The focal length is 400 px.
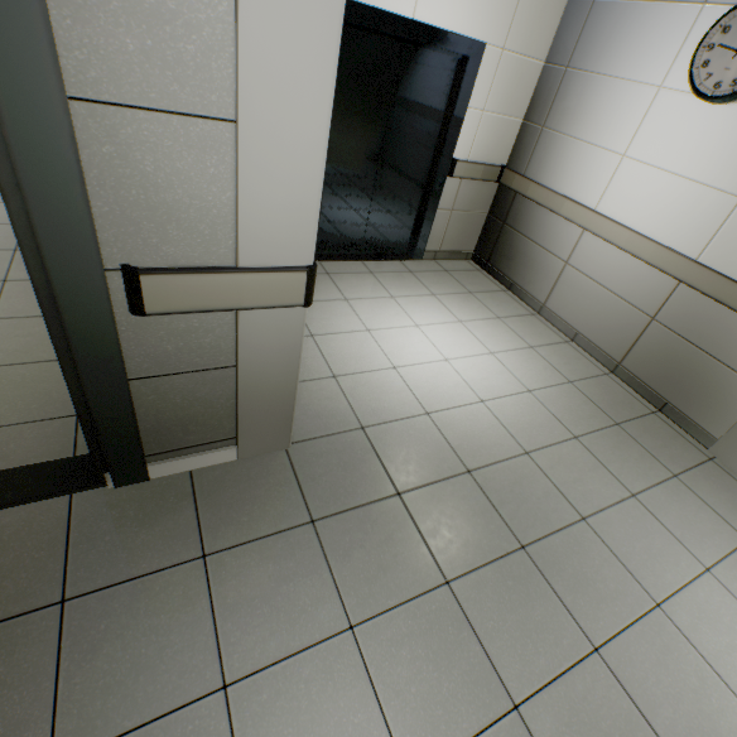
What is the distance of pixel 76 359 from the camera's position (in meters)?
1.48

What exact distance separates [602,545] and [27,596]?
269 centimetres

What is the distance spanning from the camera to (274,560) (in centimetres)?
186

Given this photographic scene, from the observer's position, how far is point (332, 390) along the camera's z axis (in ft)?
9.15

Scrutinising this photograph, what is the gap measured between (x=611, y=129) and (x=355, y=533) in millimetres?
3888

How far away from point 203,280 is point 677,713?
260 cm

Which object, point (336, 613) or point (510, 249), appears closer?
point (336, 613)

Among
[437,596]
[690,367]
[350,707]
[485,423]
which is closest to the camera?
[350,707]

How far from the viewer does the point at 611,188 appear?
11.4 feet

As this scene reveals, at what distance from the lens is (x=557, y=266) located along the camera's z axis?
13.4ft

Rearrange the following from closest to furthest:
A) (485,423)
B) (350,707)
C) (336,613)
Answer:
(350,707) → (336,613) → (485,423)

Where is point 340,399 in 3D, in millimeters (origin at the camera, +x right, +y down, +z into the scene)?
(-189, 206, 2736)

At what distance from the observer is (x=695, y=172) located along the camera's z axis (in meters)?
2.92

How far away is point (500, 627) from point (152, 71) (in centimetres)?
240

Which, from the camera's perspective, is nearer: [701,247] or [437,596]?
[437,596]

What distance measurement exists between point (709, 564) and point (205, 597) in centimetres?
270

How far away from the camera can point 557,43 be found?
12.3 ft

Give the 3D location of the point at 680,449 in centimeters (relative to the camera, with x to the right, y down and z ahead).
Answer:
(239, 62, 303)

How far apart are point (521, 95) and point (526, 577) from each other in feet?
14.4

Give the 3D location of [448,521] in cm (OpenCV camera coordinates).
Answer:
(43, 82, 218)

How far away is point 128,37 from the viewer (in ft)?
3.35

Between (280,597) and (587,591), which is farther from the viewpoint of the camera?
(587,591)

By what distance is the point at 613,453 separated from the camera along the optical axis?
9.36ft
